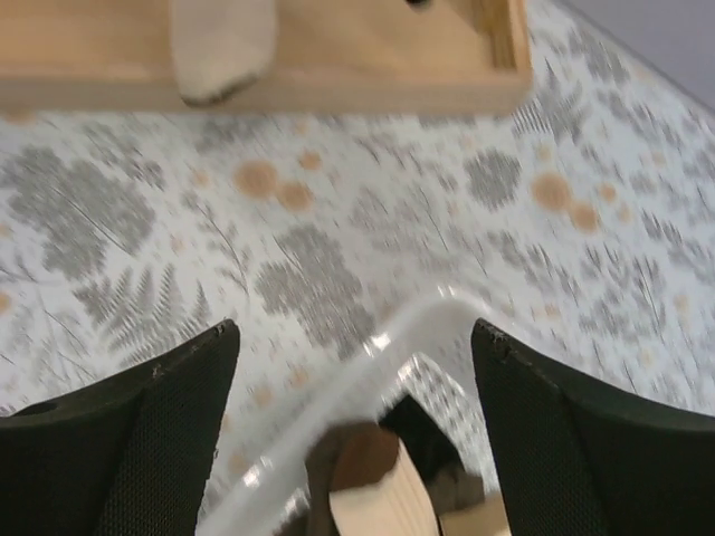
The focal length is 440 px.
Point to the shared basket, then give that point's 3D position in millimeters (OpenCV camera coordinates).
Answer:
(380, 362), at (20, 79, 388)

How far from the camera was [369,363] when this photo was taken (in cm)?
38.8

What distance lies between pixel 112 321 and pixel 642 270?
496 mm

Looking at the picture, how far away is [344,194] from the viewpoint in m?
0.419

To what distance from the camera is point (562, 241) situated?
422 millimetres

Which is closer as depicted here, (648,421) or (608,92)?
(648,421)

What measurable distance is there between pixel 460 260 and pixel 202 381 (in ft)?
1.081

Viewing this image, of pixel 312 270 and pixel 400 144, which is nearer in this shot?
pixel 312 270

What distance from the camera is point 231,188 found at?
41.4cm

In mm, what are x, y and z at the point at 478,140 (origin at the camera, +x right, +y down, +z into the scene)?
(121, -133, 439)

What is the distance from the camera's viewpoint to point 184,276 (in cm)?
39.5

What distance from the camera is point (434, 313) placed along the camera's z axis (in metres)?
0.398

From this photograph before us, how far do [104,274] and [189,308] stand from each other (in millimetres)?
84

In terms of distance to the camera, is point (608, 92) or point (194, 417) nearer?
point (194, 417)

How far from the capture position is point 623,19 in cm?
46.3

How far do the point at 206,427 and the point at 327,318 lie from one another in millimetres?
276

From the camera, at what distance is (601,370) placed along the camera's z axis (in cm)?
39.9

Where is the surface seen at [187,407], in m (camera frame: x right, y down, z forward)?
(-0.042, 0.033, 0.106)
